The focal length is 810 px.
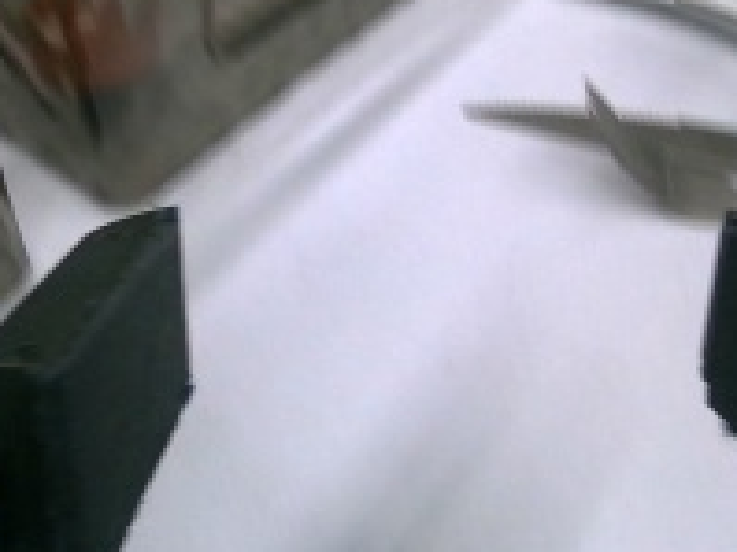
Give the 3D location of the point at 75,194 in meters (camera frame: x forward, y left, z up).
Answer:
(0.216, 0.079, 0.022)

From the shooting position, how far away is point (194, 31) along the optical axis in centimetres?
19.1

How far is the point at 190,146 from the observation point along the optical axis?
0.218 metres

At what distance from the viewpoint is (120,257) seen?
86mm

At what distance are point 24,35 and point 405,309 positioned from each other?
0.111 m

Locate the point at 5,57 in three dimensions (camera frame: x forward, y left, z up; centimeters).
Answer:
(19.0, 8.7, 5.3)

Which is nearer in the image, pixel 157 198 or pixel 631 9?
pixel 157 198

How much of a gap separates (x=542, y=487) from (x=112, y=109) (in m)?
0.131

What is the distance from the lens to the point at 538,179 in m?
0.240

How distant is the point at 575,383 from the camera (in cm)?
20.0

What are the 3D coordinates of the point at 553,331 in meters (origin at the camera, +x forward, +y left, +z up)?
(0.208, -0.048, -0.014)

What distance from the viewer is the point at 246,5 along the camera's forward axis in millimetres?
203

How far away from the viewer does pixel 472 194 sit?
23.3 cm

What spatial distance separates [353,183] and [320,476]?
8.7 cm

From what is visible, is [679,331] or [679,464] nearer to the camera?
[679,464]

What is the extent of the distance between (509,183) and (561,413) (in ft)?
0.241

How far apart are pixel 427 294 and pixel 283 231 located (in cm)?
4.2

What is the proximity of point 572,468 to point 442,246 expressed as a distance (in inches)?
2.65

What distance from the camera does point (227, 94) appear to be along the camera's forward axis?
0.719 ft

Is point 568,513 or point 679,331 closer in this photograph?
point 568,513

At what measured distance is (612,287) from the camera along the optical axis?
0.720ft

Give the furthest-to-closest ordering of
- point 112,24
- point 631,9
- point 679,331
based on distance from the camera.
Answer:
point 631,9 > point 679,331 > point 112,24

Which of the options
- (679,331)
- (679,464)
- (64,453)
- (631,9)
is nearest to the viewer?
(64,453)
